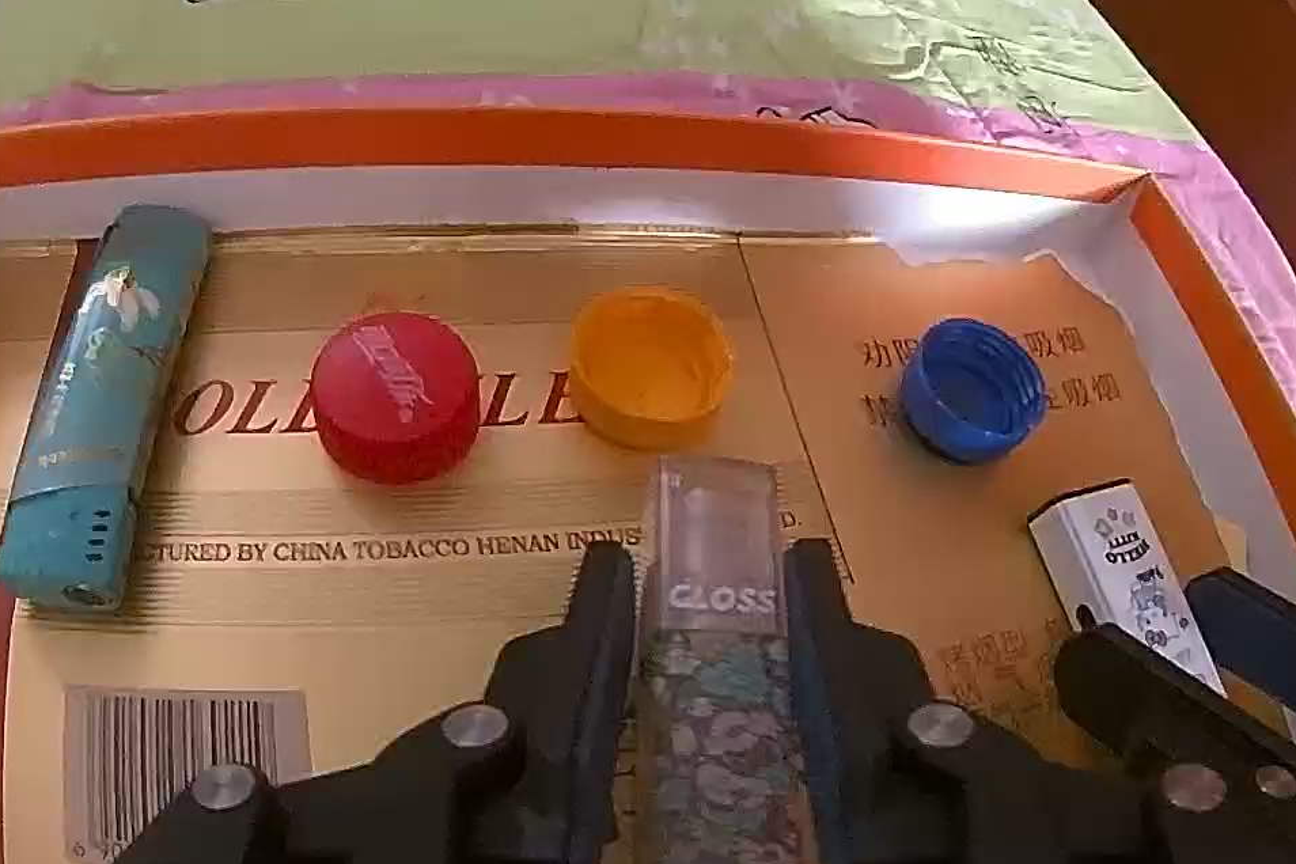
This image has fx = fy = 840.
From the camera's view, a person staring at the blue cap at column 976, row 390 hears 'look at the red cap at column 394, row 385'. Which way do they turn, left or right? Left
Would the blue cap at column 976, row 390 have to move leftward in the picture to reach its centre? Yes
